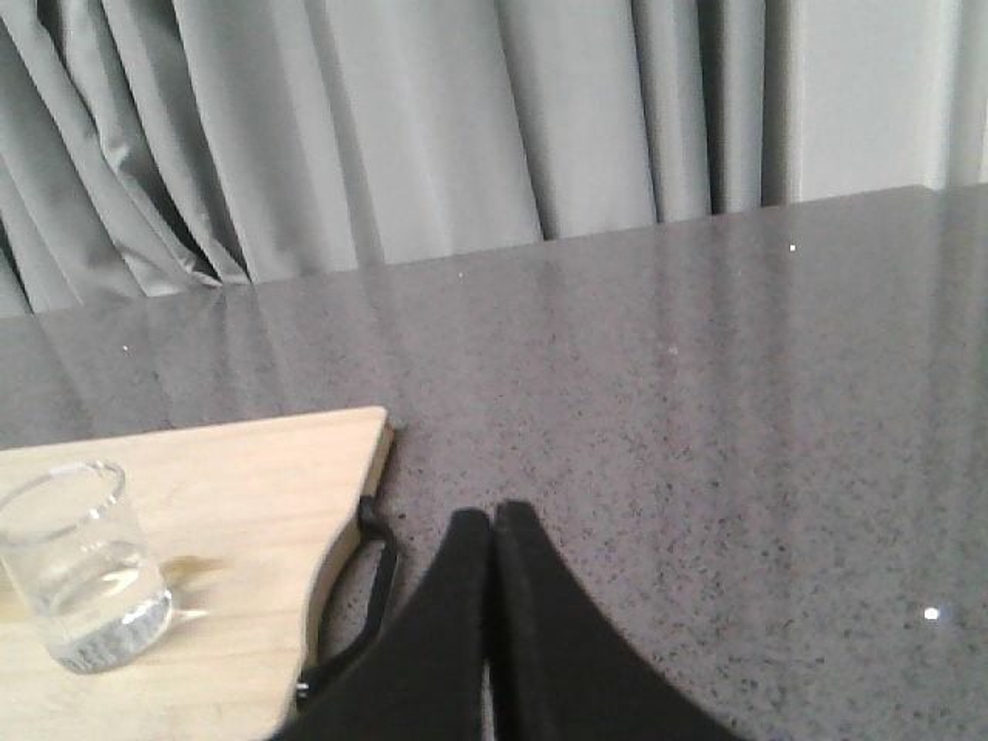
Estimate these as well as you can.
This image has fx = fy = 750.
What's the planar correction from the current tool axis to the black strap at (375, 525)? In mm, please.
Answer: left 53 millimeters; down 121 millimeters
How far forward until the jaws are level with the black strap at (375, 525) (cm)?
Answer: 19.4 centimeters
